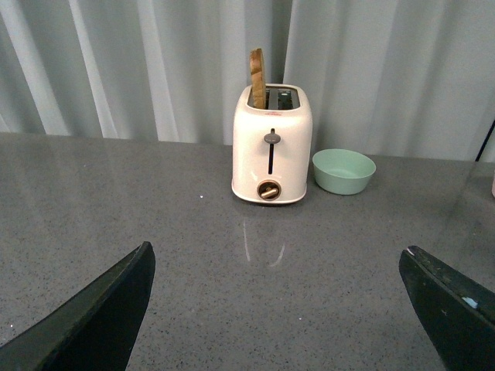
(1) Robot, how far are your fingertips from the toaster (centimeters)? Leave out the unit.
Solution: 36.3
